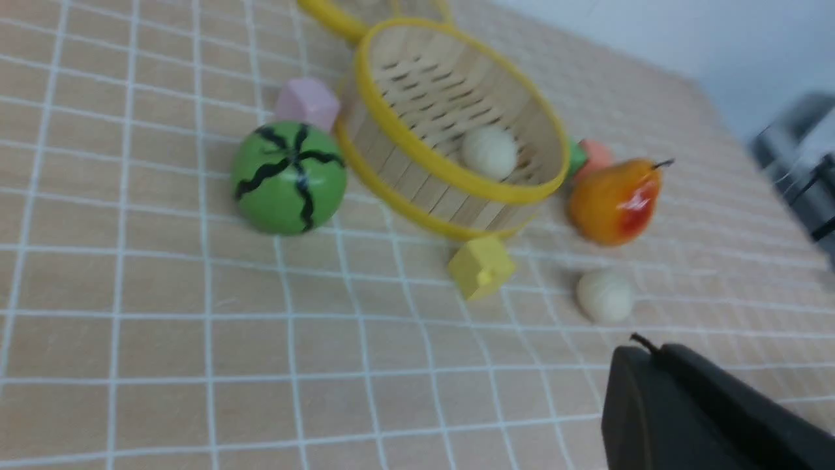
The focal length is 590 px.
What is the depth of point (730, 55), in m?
1.072
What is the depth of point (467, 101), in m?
0.606
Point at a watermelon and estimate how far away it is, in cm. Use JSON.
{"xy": [288, 170], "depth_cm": 36.7}
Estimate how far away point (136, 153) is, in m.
0.398
